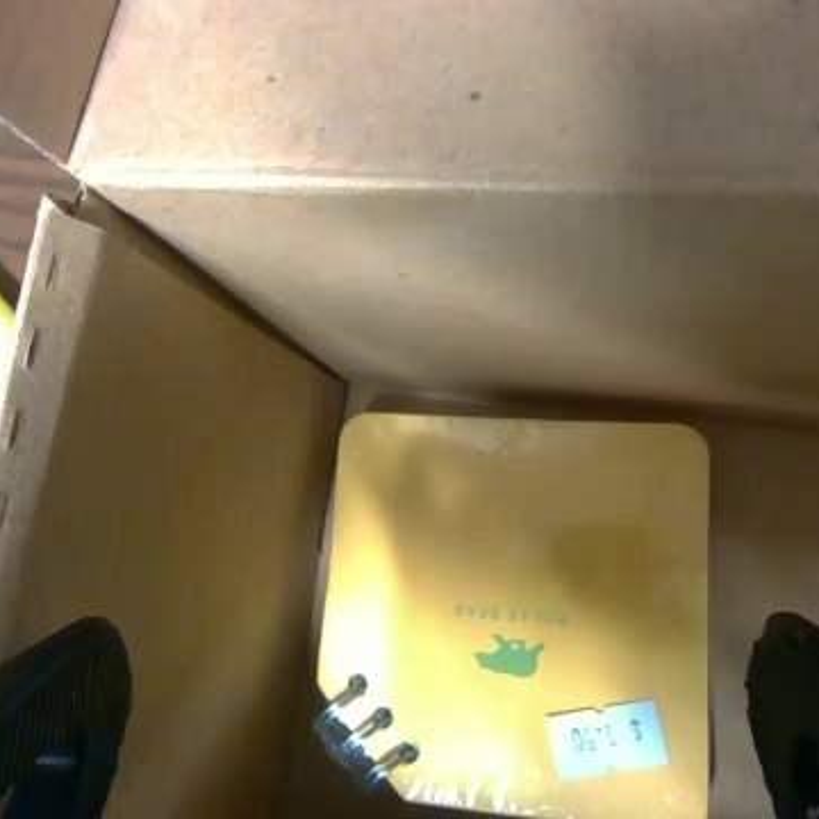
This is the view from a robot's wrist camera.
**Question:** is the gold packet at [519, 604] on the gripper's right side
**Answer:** Yes.

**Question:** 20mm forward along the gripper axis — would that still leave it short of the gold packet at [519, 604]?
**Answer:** Yes.

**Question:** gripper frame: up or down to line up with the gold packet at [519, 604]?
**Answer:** Down.

